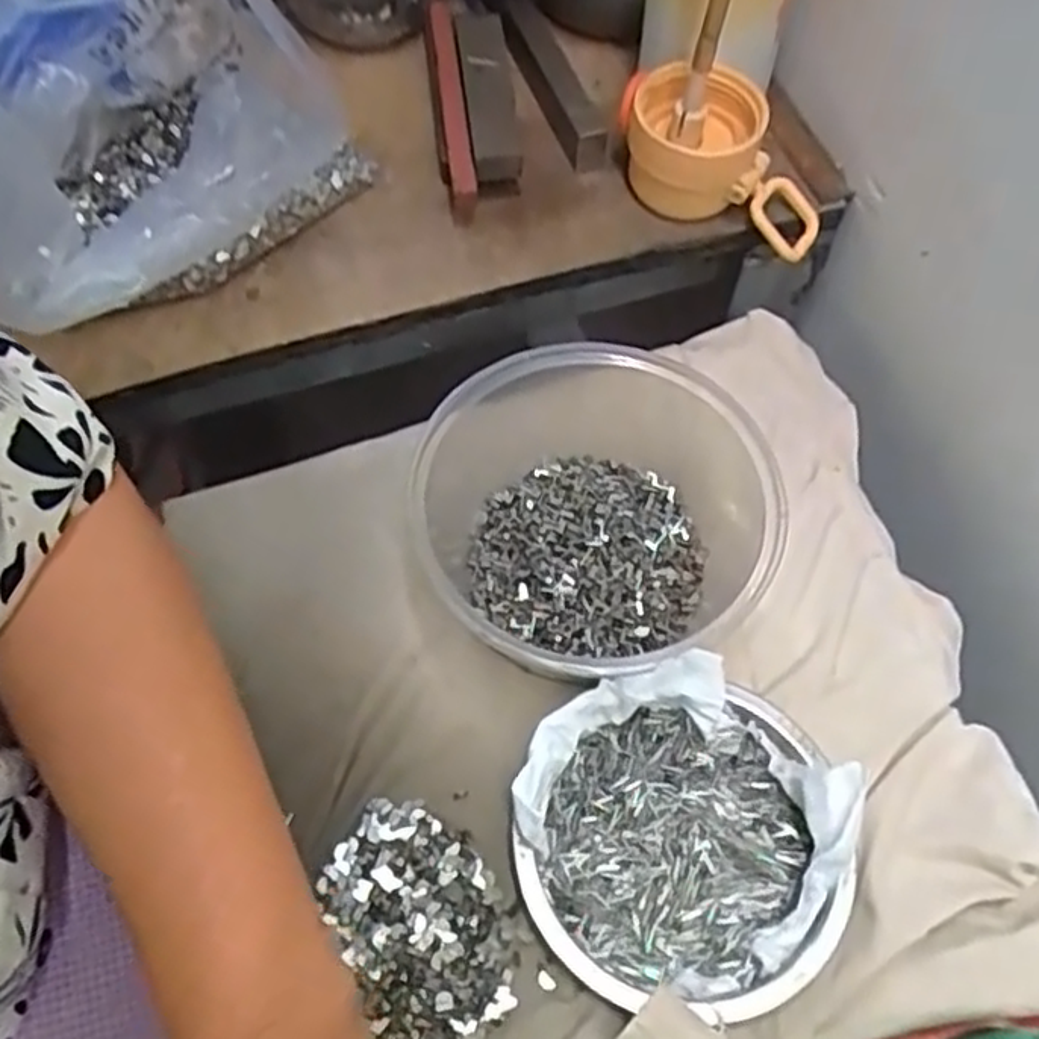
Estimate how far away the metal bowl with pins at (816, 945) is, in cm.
34.5
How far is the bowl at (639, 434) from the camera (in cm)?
38.7
